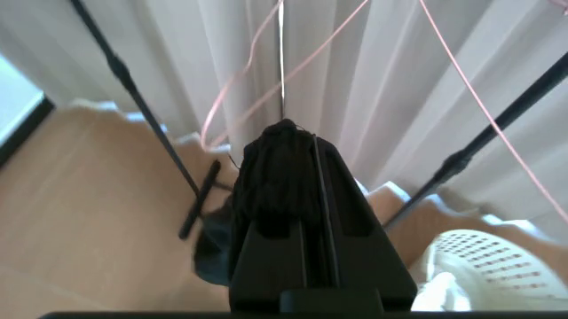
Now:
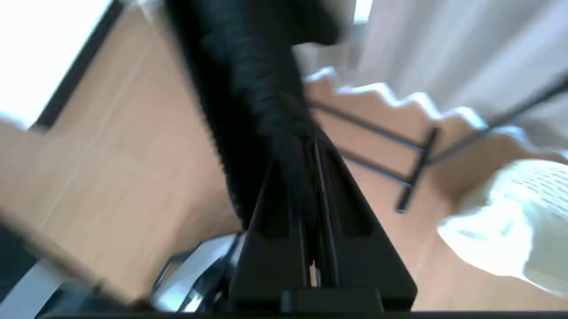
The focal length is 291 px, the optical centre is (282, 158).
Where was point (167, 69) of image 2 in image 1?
[98, 165]
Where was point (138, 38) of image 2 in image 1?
[68, 135]
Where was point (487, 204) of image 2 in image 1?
[427, 280]
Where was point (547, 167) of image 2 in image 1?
[470, 235]
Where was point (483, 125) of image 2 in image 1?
[407, 197]
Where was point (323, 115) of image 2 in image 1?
hidden
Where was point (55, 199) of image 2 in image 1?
out of view
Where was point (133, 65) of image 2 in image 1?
[59, 162]
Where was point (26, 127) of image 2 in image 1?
out of view
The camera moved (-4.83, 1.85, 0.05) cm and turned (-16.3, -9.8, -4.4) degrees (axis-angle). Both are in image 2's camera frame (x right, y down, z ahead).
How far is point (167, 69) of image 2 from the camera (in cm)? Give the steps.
Same point in image 1: (98, 165)
Lens distortion: small
Corrected for the turn = (98, 165) rotated by (16.3, 9.8, 4.4) degrees = (159, 72)
Disparity in x = 159 - 167 = -8 px, too small to triangulate
Estimated depth ~ 155.6 cm
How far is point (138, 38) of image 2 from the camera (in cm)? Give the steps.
Same point in image 1: (68, 135)
Lens distortion: small
Corrected for the turn = (68, 135) rotated by (16.3, 9.8, 4.4) degrees = (131, 40)
Disparity in x = 131 - 138 = -7 px, too small to triangulate
Estimated depth ~ 163.1 cm
